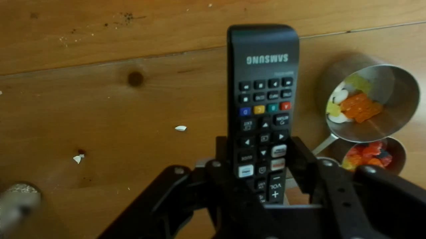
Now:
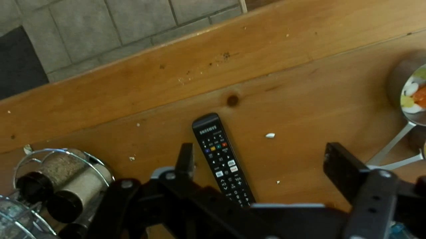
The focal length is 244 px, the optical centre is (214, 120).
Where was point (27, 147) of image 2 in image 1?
out of view
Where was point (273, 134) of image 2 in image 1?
[184, 127]
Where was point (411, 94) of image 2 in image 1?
[339, 101]
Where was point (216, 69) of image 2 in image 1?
[115, 33]
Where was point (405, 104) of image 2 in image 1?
[331, 112]
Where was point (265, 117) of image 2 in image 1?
[175, 105]
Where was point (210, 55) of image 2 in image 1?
[106, 12]
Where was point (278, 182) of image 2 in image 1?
hidden
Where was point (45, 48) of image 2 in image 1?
out of view
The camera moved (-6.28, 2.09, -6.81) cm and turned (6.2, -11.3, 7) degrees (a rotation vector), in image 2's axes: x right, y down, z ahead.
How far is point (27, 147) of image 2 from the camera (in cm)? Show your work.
Match in image 1: out of view, so can't triangulate
Depth by eye ≈ 43.3 cm
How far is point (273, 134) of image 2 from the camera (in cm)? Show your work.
Match in image 1: (184, 127)
Lens distortion: small
Without the rotation = (184, 127) rotated by (-6.2, 11.3, -7) degrees = (235, 154)
Shift in x = 235 - 273 = -38 px
Pixels from centre = 235 - 214 = 21 px
Depth = (focal length · move right - pixels from centre · move ahead) / shift = (244 · (-6.28) - 21 · (-6.81)) / (-38) = (-1532.32 - (-143.01)) / (-38) = -1389.31 / (-38) = 36.6 cm
